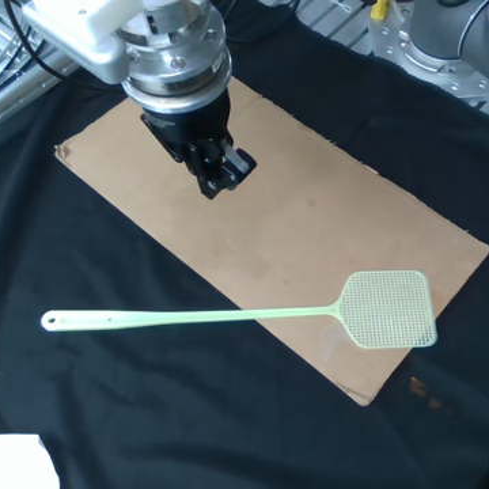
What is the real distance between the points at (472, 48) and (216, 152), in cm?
51.5
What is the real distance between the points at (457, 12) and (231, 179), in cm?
51.5
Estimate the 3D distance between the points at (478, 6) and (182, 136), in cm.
55.8
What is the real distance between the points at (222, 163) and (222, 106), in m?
0.101
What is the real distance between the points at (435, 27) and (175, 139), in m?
0.563
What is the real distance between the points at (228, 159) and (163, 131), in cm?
6.5
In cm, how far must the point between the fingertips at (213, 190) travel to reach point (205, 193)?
1.2
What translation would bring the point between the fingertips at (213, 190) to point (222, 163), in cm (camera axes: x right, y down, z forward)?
1.5, -2.3, -4.5
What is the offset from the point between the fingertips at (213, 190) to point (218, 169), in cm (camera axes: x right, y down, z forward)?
1.2, -1.7, -5.1
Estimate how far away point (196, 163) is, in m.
0.588
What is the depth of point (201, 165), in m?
0.585
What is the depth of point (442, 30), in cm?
93.6
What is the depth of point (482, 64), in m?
0.911
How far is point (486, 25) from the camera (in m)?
0.877
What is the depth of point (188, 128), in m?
0.517
